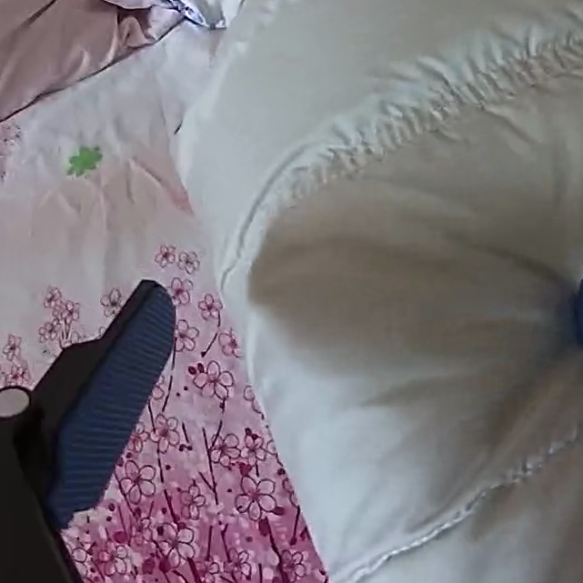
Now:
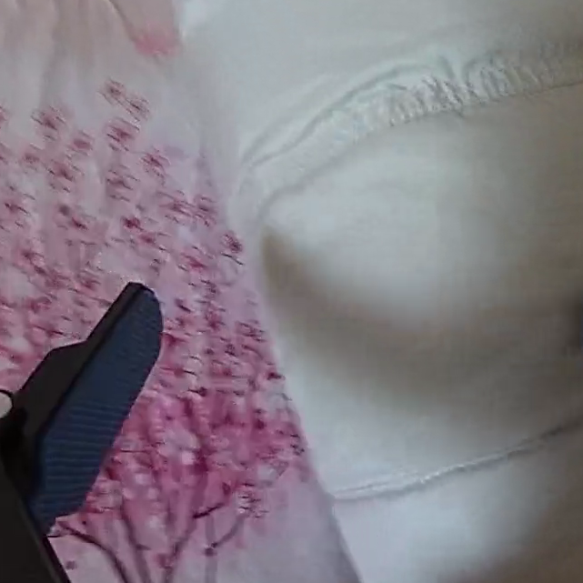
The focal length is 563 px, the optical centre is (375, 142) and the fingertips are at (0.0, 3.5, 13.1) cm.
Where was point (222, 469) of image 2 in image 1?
[304, 580]
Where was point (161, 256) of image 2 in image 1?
[225, 393]
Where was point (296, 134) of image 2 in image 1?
[237, 240]
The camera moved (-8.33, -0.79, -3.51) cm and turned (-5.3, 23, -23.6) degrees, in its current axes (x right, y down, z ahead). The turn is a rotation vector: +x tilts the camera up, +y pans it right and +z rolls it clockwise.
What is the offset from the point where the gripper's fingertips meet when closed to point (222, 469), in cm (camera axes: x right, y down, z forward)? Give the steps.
Same point in image 1: (304, 580)
Lens distortion: too large to triangulate
Estimated depth ≈ 16.3 cm
Right of the camera ≈ -5.2 cm
Down from the camera ≈ 11.2 cm
Offset = (right, down, depth) − fingertips = (-5.2, 11.2, 16.3) − (0.0, 3.5, 13.1) = (-5.2, 7.7, 3.2) cm
If I closed now, would that point be between the fingertips? no
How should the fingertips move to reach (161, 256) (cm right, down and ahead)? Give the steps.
Same point in image 1: (225, 393)
Lens distortion: large, but it has little effect on this depth
Without the rotation = (225, 393) rotated by (5.3, -23, 23.6) degrees = (-154, 239)
Parallax in x = -154 − 161 = -315 px
Pixels from centre = -154 − 375 = -529 px
Depth = (focal length × move right − pixels from centre × move ahead) ÷ parallax = (563 × (-8.33) − (-529) × (-3.51)) ÷ (-315) = (-4689.79 − 1856.79) ÷ (-315) = -6546.58 ÷ (-315) = 20.8 cm
Right of the camera ≈ -8.5 cm
Down from the camera ≈ 4.5 cm
Offset = (right, down, depth) − fingertips = (-8.5, 4.5, 20.8) − (0.0, 3.5, 13.1) = (-8.5, 1.0, 7.7) cm
If I closed now, would that point be between the fingertips? no
